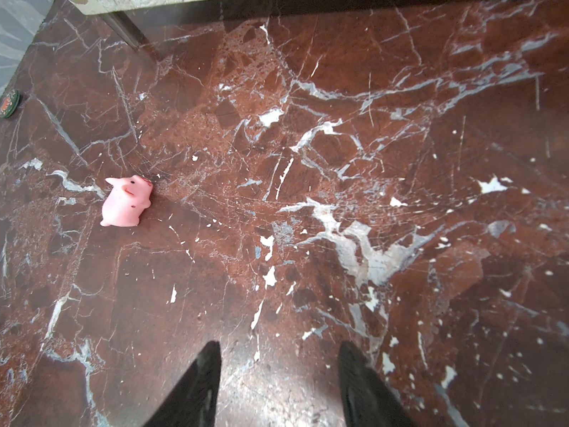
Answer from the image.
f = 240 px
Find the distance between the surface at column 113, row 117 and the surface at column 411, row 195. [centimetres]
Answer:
32.4 centimeters.
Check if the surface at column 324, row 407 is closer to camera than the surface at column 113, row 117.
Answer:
Yep.
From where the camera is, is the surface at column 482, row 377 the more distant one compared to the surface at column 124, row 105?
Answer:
Nope.
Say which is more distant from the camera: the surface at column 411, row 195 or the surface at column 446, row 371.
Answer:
The surface at column 411, row 195.
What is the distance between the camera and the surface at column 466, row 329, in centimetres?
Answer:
12.8 centimeters.
